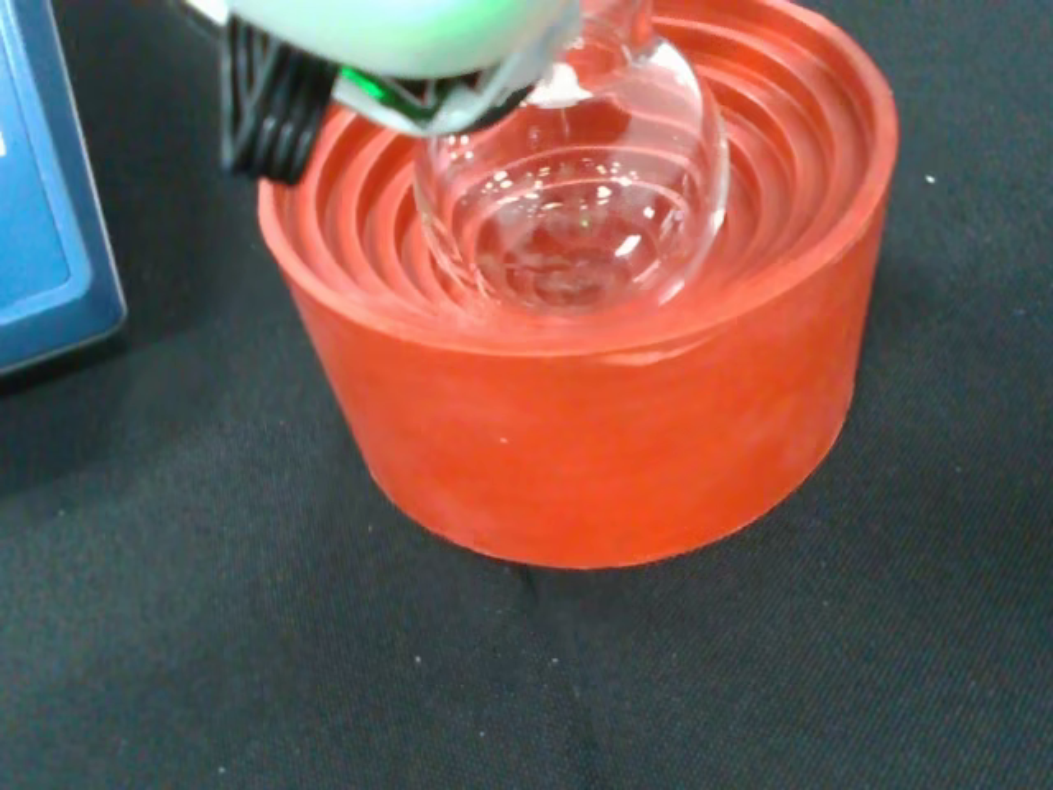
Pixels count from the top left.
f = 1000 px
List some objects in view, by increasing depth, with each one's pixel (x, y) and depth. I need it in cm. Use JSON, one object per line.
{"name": "red round flask stand", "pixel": [627, 438], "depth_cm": 13.4}
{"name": "blue device", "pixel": [60, 288], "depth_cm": 18.2}

